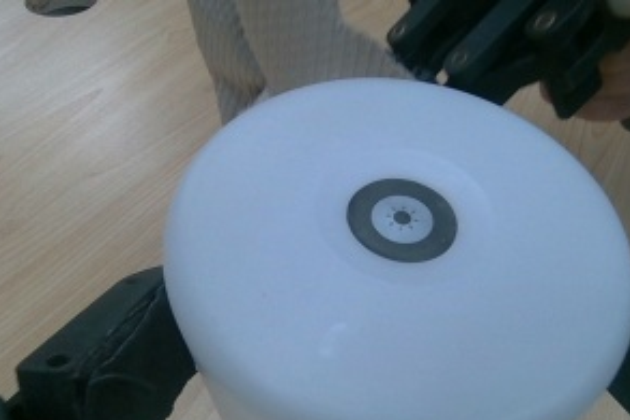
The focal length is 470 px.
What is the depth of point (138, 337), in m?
0.07
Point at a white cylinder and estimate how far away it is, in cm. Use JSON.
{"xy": [398, 268], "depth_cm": 6.6}
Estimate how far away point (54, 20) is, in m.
0.33
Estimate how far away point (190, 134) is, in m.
0.27
